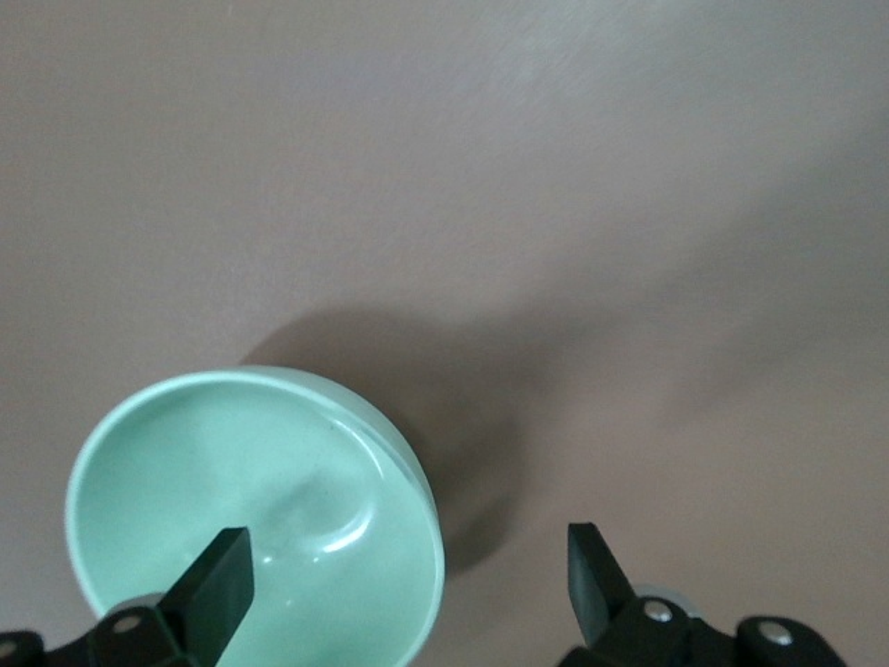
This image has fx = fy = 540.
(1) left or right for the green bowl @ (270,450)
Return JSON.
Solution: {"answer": "left"}
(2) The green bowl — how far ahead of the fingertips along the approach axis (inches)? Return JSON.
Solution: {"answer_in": 1.9}
